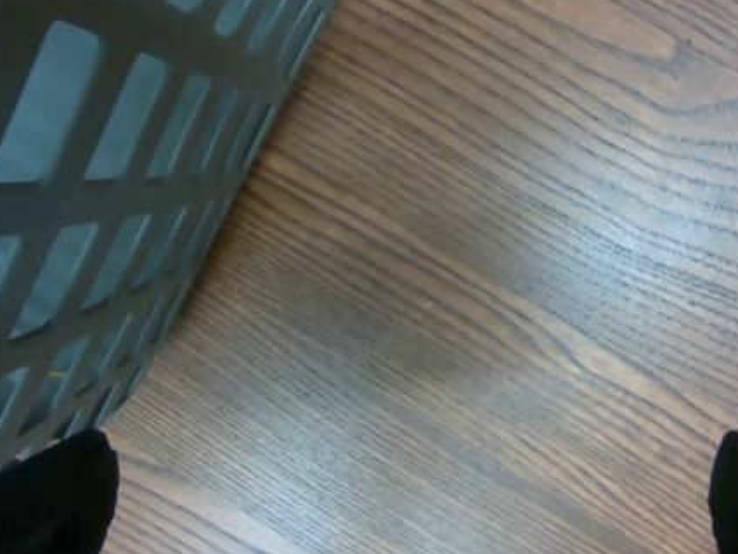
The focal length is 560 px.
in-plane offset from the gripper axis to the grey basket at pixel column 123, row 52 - 4.9 centimetres to the left; 6.2 centimetres up
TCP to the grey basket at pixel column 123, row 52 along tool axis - 3.4 centimetres
